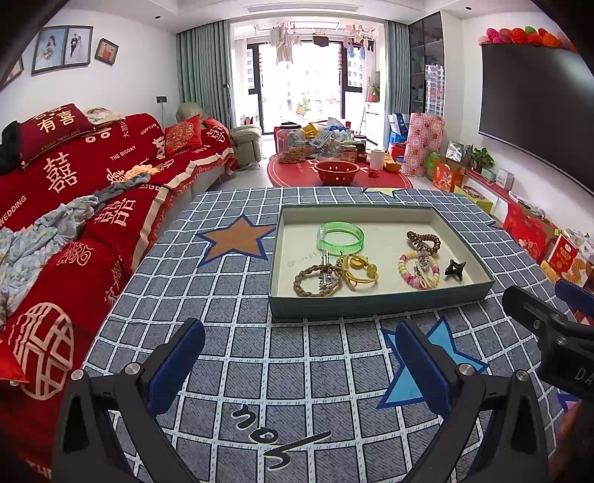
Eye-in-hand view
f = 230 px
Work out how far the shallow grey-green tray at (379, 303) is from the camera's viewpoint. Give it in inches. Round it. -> 9
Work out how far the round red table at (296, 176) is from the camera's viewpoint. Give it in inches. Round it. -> 39
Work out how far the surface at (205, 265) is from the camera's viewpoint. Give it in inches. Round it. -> 13
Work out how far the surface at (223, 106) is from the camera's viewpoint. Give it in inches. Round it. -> 104
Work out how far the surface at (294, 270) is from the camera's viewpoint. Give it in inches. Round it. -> 12
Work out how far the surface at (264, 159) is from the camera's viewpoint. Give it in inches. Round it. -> 114
